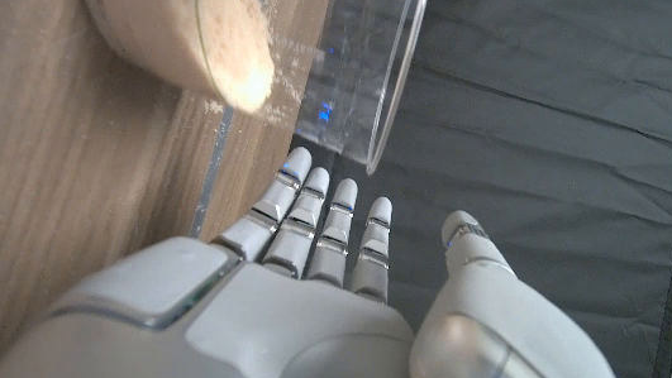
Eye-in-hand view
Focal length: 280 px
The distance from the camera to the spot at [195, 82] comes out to 132 mm.
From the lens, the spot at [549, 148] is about 548 mm away.
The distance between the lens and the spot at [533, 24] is 570 mm.
